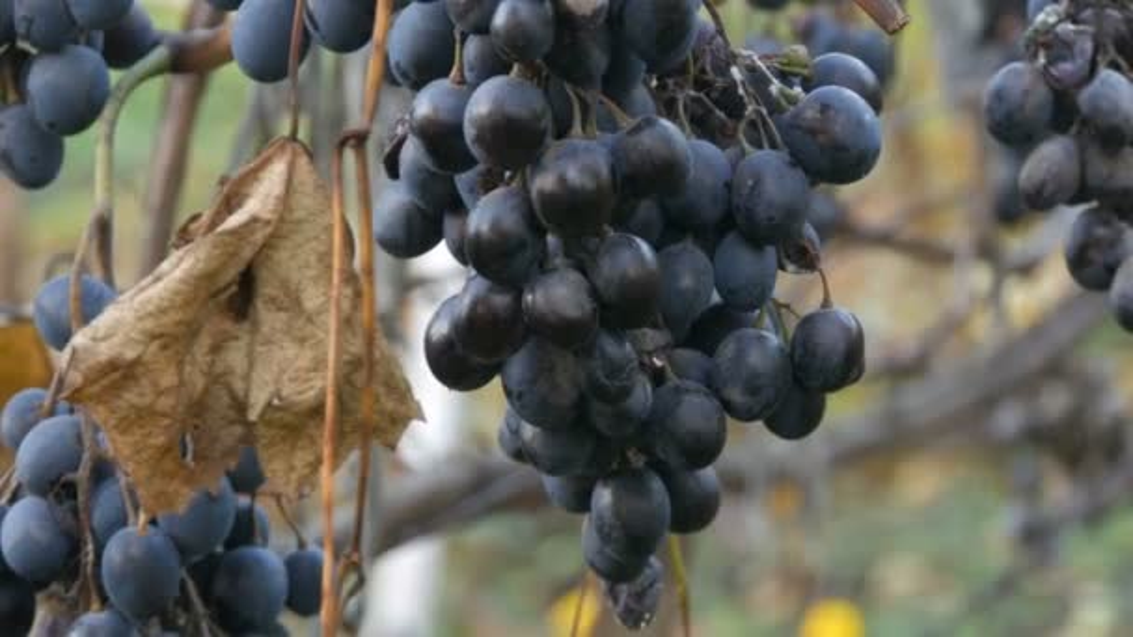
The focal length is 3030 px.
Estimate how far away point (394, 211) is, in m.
0.54
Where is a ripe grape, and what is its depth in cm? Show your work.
Position in the image: (833, 135)
Opposite edges: (794, 107), (874, 164)
Span in pixels = √((874 − 794)² + (164 − 107)²) = 98 px
Real span ≈ 1.7 cm
Depth = focal length × real span ÷ span in pixels = 3030 × 1.7 ÷ 98 = 52.6 cm
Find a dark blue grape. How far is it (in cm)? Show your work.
Position in the image: (504, 237)
Opposite edges: (500, 189), (507, 284)
Span in pixels = √((507 − 500)² + (284 − 189)²) = 95 px
Real span ≈ 1.6 cm
Depth = focal length × real span ÷ span in pixels = 3030 × 1.6 ÷ 95 = 51.0 cm
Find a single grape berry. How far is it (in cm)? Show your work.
Position in the image: (828, 351)
Opposite edges: (819, 390), (835, 308)
Span in pixels = √((835 − 819)² + (390 − 308)²) = 84 px
Real span ≈ 1.5 cm
Depth = focal length × real span ÷ span in pixels = 3030 × 1.5 ÷ 84 = 54.1 cm
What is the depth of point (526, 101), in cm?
49.5
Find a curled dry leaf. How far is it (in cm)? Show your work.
Position in the image: (235, 343)
Opposite edges: (142, 503), (325, 187)
Span in pixels = √((325 − 142)² + (503 − 187)²) = 365 px
Real span ≈ 6.6 cm
Depth = focal length × real span ÷ span in pixels = 3030 × 6.6 ÷ 365 = 54.8 cm
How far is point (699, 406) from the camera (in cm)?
52.1
